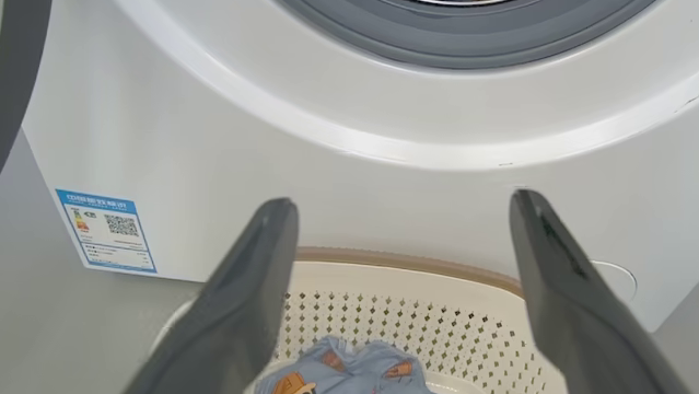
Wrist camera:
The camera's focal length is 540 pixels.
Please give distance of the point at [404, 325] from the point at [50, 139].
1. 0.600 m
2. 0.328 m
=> 2
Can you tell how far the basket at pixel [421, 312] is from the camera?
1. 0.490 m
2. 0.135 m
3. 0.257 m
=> 1
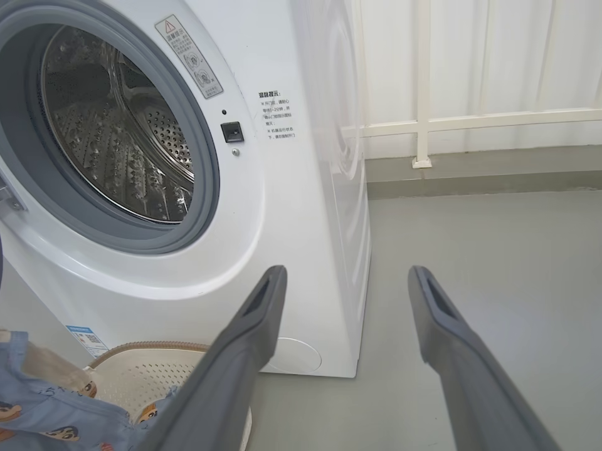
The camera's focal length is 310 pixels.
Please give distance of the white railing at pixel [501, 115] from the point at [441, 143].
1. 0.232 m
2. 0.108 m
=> 1
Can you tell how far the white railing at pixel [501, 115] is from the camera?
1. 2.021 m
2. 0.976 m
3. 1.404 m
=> 2
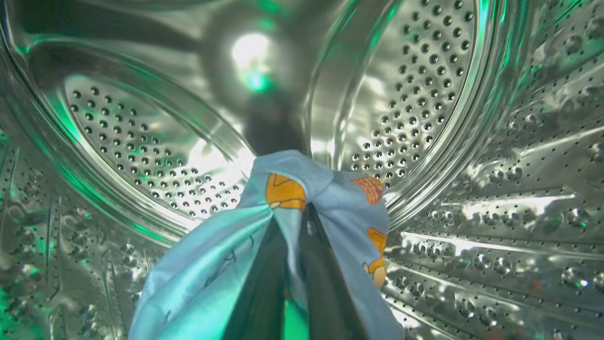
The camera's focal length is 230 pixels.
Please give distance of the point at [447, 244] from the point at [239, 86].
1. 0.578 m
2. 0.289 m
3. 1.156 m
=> 2
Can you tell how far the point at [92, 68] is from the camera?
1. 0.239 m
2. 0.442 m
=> 1
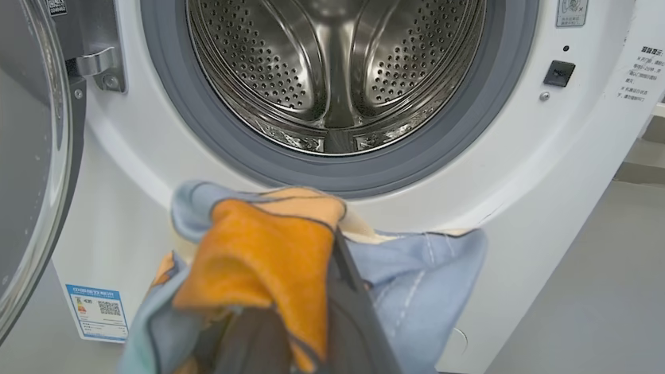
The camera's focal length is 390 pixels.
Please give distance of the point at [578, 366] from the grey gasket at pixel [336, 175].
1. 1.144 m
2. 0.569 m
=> 2
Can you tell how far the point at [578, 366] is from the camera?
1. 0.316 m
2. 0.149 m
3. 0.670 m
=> 3
